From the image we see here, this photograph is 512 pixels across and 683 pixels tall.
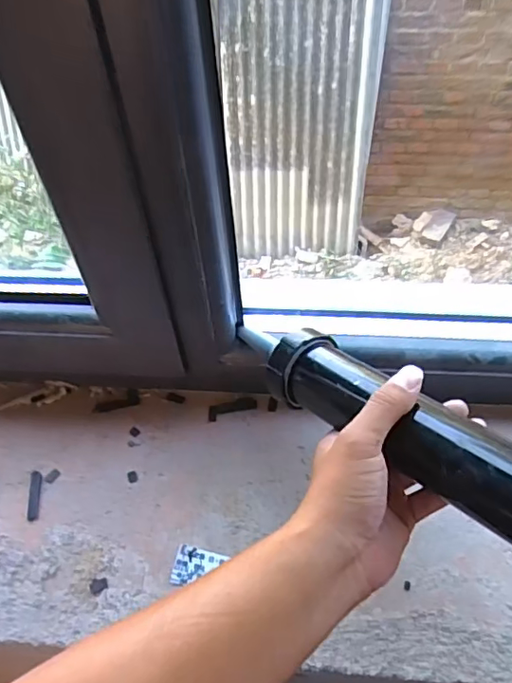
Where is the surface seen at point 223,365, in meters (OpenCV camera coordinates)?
(-0.030, 0.022, 0.506)

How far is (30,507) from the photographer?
1.581 ft

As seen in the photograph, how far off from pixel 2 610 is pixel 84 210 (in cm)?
31.6

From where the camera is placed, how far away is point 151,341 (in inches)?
18.21

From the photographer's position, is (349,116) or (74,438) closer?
(74,438)

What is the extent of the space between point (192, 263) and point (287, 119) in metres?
2.41

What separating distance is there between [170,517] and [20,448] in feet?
0.54

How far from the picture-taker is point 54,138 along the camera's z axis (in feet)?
1.08

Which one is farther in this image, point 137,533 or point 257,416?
point 257,416

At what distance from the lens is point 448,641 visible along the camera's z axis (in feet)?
1.31

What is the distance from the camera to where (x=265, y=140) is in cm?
265.9

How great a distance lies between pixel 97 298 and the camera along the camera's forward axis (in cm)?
44.3

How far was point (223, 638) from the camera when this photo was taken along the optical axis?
290mm

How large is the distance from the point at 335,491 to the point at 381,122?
272.4 centimetres

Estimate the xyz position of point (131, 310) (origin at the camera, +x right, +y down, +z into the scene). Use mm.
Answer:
(-101, -25, 441)

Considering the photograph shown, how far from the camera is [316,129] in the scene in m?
2.61

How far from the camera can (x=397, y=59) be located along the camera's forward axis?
244.8 centimetres

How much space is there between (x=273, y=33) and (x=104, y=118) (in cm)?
238.6

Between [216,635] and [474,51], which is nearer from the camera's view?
[216,635]

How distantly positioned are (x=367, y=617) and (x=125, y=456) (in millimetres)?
247

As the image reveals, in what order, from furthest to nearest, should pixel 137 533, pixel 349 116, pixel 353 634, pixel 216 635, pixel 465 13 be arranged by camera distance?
pixel 349 116 → pixel 465 13 → pixel 137 533 → pixel 353 634 → pixel 216 635

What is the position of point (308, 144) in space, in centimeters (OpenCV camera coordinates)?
(25.5, -95.4, 265.4)

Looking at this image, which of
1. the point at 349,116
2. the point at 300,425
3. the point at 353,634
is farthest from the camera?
the point at 349,116
